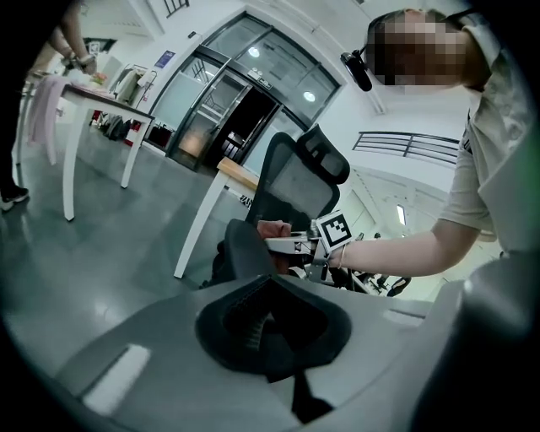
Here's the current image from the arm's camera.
**Question:** Work out how far the chair at pixel (295, 182) is from the camera's viewpoint.
1: 1 foot
2: 2 feet
**Answer:** 2

**Question:** Straight-line distance, the surface at (351, 163) to the chair at pixel (295, 182)?
1: 7 feet
2: 11 feet
3: 17 feet
**Answer:** 2

**Question:** How far is the black armrest at pixel (245, 252) away from the surface at (253, 132)?
1: 5 feet
2: 21 feet
3: 11 feet
**Answer:** 3

**Question:** Estimate how far from the lens the surface at (366, 220) is.
1: 24 feet
2: 11 feet
3: 16 feet
**Answer:** 3

**Question:** From where this photo was taken, how far away is the surface at (348, 114)?
1: 16 feet
2: 9 feet
**Answer:** 2

**Question:** Q: distance between the surface at (364, 169) and the surface at (348, 114)?
1: 9 feet
2: 6 feet
**Answer:** 2

